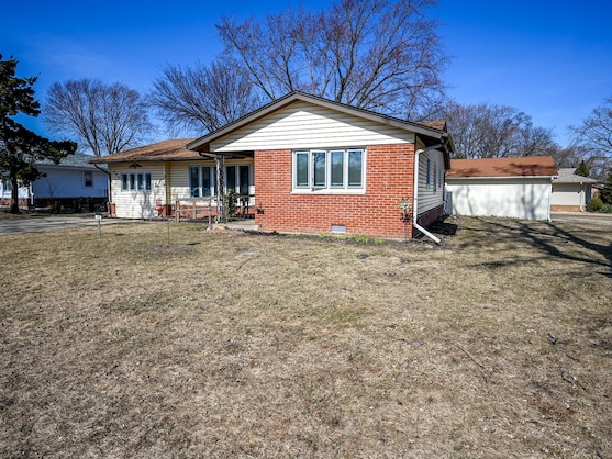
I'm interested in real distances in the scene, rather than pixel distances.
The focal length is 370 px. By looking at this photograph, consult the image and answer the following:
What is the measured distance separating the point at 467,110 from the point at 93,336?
160ft

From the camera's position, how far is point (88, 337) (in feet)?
13.3

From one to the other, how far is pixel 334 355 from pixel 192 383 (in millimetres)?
1338

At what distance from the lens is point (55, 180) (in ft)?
93.2

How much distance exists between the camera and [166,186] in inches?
738

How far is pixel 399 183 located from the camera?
10009 mm

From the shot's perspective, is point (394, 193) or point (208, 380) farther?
point (394, 193)

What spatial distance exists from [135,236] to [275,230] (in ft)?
14.3

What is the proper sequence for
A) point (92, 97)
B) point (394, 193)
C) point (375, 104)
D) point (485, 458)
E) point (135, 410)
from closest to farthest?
1. point (485, 458)
2. point (135, 410)
3. point (394, 193)
4. point (375, 104)
5. point (92, 97)

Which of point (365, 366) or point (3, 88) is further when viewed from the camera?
point (3, 88)

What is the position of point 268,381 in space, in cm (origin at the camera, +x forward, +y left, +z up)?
(315, 32, -131)

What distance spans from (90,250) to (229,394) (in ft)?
25.3

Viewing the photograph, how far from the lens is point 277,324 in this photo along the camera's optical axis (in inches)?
173

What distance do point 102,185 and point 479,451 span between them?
116ft

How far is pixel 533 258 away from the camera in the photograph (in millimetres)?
8302

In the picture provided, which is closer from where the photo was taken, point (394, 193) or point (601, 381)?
point (601, 381)

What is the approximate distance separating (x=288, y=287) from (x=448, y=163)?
1601 cm

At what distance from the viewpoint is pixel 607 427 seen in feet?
8.16

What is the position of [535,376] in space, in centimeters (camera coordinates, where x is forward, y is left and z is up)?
(318, -202, -129)

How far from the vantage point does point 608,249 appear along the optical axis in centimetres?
966

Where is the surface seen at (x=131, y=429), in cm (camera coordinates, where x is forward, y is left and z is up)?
(255, 121, -139)

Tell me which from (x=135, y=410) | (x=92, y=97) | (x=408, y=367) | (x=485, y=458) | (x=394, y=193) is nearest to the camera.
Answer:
(x=485, y=458)

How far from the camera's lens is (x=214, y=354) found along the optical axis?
365cm
